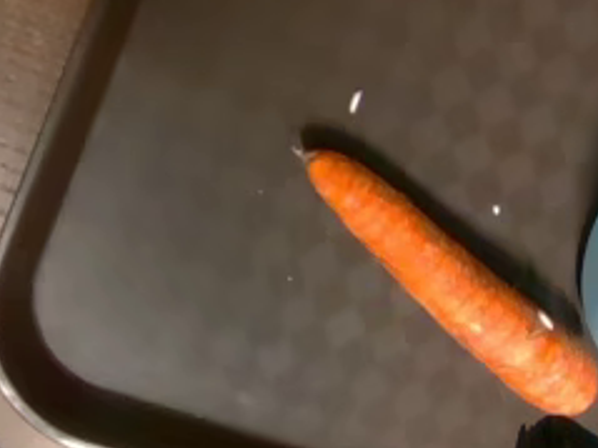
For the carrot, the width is 22 mm.
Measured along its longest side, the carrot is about 127 mm.
